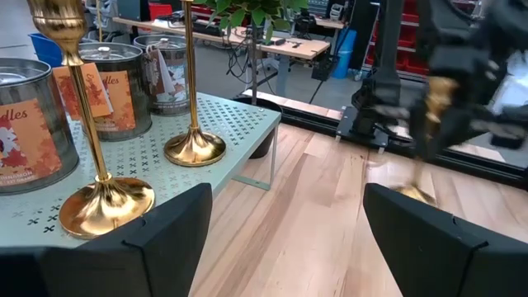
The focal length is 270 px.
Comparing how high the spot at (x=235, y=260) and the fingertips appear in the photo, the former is lower.
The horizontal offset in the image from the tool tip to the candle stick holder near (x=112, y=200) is 5.0 inches left.
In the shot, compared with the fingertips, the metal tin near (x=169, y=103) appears higher.
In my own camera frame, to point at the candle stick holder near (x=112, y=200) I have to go down.
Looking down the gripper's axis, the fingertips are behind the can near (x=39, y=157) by 4.0 inches.
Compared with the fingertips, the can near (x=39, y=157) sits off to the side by 7.7 inches left.
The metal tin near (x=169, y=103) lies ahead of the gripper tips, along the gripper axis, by 10.2 inches.
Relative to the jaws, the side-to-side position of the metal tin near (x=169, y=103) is 5.5 inches left.
